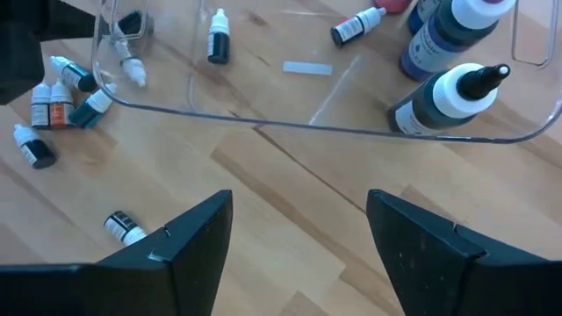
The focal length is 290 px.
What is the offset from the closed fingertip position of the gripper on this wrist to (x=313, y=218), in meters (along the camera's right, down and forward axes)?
(0.019, 0.035, 0.140)

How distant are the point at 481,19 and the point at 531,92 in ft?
0.434

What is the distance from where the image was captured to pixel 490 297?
5.3 cm

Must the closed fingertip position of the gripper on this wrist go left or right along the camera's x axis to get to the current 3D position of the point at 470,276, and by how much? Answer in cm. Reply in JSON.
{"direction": "right", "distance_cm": 2.9}

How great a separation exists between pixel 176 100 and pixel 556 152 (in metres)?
0.330

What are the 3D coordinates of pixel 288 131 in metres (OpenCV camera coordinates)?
(0.008, -0.023, 0.256)

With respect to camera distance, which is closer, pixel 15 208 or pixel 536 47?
pixel 536 47

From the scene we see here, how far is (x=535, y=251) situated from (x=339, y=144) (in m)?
0.181

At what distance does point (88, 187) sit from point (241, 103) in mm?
168

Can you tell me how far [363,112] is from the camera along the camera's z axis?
0.250m

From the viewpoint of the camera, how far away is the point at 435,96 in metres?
0.159

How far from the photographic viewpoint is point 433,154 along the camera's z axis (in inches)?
9.55

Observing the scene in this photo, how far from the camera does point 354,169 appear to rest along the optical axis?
24.8 cm

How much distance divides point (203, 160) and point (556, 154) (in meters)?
0.300

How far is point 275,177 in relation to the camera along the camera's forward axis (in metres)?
0.255

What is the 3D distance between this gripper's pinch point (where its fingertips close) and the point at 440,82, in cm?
10.7

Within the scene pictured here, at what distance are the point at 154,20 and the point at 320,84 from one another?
0.172 metres

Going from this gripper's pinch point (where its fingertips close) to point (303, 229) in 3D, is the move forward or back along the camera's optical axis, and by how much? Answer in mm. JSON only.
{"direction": "forward", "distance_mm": 140}

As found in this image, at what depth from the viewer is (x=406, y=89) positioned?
9.75 inches

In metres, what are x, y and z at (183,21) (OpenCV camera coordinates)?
(-0.092, -0.130, 0.271)

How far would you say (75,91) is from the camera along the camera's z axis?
277mm

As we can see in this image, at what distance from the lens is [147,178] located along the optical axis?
0.872 ft

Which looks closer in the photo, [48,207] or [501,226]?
[501,226]

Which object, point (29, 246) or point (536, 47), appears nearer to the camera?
point (536, 47)

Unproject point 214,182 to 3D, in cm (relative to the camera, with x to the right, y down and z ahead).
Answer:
(-5.9, 2.3, 26.0)
